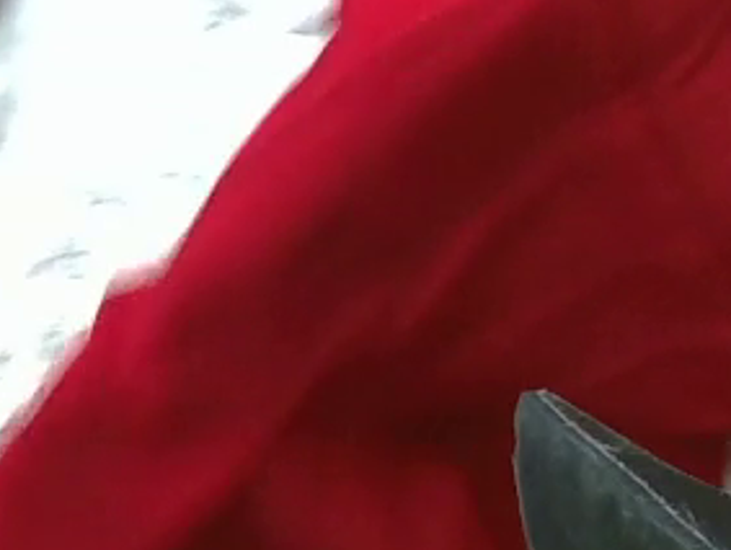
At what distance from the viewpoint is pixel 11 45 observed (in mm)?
520

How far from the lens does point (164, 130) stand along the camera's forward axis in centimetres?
48.9

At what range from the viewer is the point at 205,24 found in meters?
0.520

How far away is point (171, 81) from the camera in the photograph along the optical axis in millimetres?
503

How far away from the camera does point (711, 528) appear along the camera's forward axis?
94mm

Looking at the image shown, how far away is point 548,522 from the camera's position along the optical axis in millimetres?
133
